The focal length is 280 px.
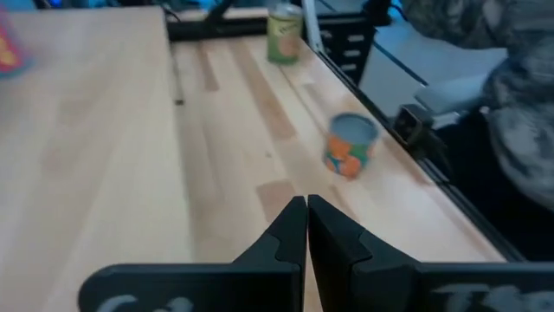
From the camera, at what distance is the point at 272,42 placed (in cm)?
55.4

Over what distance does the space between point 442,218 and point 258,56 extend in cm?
45.8

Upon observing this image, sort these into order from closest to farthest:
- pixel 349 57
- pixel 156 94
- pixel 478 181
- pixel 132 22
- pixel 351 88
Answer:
pixel 156 94, pixel 132 22, pixel 478 181, pixel 351 88, pixel 349 57

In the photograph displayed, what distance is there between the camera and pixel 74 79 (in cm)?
22.7

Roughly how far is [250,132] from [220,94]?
0.376 feet

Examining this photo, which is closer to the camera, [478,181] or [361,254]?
[361,254]

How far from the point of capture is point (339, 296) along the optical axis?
7.0 centimetres

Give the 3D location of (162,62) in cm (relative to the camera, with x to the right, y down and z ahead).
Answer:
(-10.7, -8.7, 25.4)

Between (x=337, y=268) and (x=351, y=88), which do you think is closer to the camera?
(x=337, y=268)

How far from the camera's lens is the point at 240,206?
326mm

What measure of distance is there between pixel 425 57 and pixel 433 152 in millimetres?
2907

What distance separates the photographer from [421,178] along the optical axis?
14.77 inches

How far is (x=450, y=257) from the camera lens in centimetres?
29.7

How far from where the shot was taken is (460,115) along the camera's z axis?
41.7 cm

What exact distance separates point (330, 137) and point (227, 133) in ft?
0.50

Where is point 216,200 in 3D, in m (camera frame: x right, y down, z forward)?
(-0.074, 0.049, 0.329)

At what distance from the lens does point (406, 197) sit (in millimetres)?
352

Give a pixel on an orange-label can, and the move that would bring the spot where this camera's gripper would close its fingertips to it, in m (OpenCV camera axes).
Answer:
[351, 146], offset (0.075, -0.034, 0.226)
